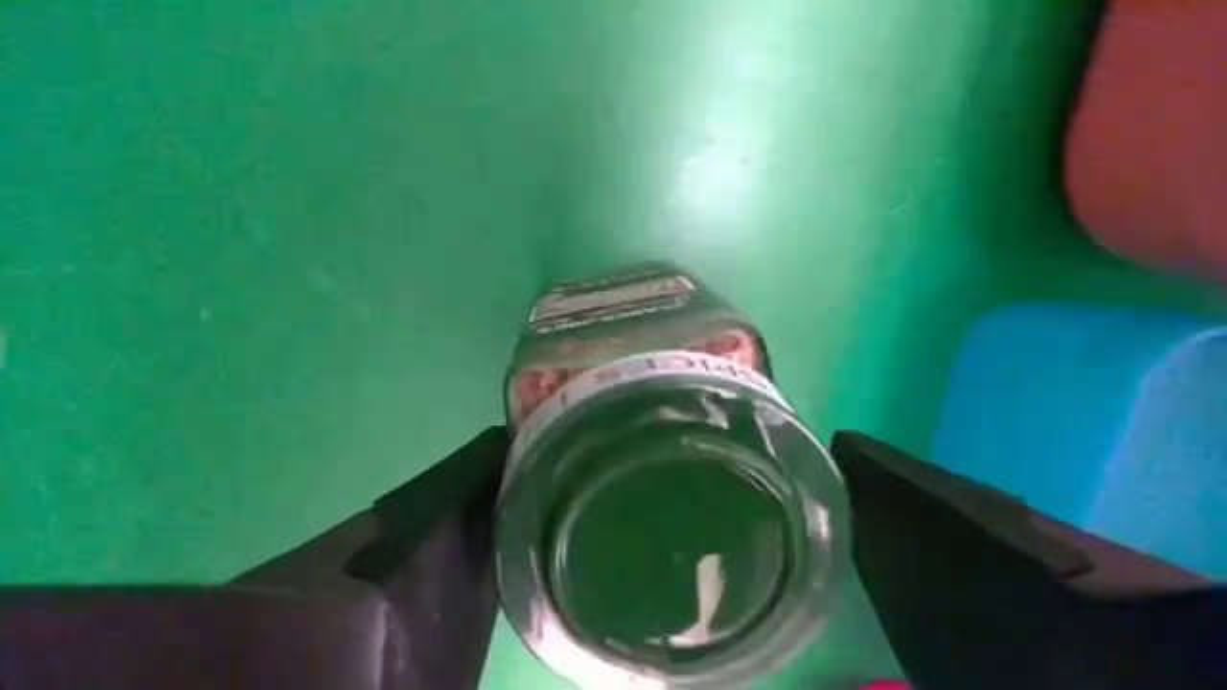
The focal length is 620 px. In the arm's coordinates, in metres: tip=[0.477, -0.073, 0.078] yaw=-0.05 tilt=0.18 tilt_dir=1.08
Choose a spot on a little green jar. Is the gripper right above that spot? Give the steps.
Little green jar: pixel (668, 518)
Spot straight below the gripper: (681, 455)
Error right in the image ≈ -0.007 m
Error up in the image ≈ 0.005 m (measured in the arm's xy plane; from this camera angle, the point appears below the landing spot)
Image right, in the arm's axes = (cos(yaw), sin(yaw)) = (cos(-0.05), sin(-0.05)) = (0.999, -0.050)
Image up, in the arm's axes = (-sin(yaw), cos(yaw)) = (0.050, 0.999)
Move = error right * image right + error up * image up = -0.007 * (0.999, -0.050) + 0.005 * (0.050, 0.999) = (-0.007, 0.005) m
Goal = tip + move = (0.477, -0.073) + (-0.007, 0.005) = (0.470, -0.068) m
Distance to move = sqrt((-0.007)^2 + 0.005^2) = 0.009 m
Lined up (within 0.02 m)? 0.009 < 0.02, so yes
